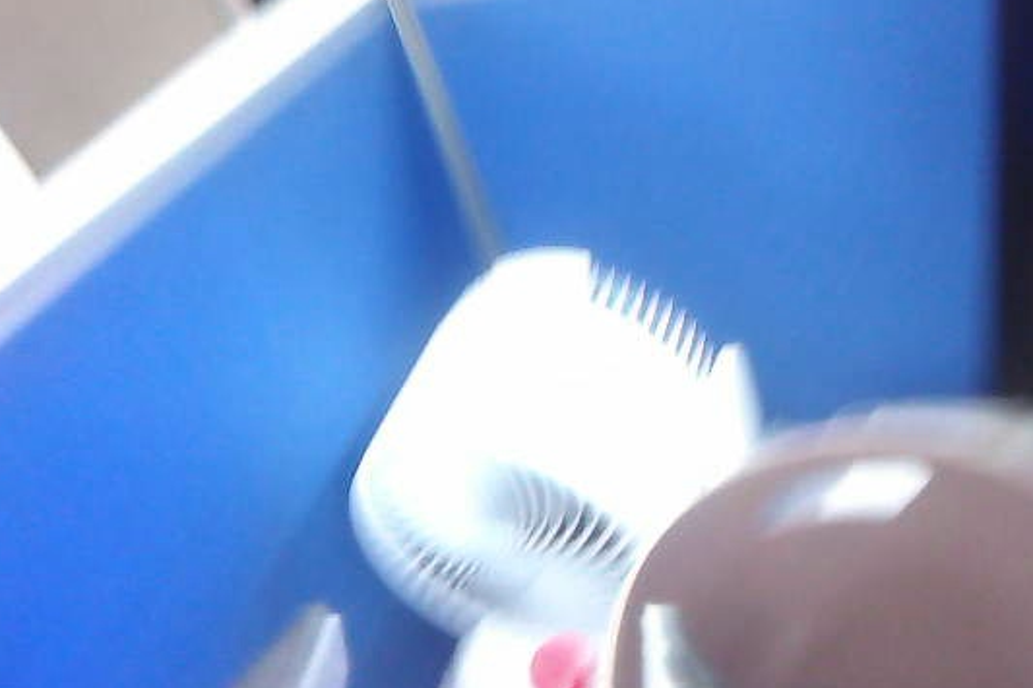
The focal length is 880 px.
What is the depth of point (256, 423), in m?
0.492
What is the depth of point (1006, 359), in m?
0.478
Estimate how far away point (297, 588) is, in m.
0.523
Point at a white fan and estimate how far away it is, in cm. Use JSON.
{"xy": [568, 407], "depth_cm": 47.4}
